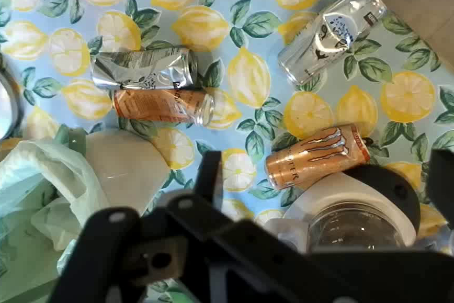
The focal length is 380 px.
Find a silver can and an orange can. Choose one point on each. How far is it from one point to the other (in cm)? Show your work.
Silver can: at (331, 33), depth ≈ 49.8 cm
Orange can: at (161, 105), depth ≈ 60.4 cm
Offset in the image plane ≈ 26.2 cm
Depth offset = 60.4 - 49.8 = 10.6 cm
Total distance = sqrt(offset in the image plane^2 + depth offset^2) = sqrt(26.2^2 + 10.6^2) = 28.3 cm
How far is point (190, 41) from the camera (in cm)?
59.5
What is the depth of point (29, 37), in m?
0.642
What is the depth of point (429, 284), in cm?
8.5
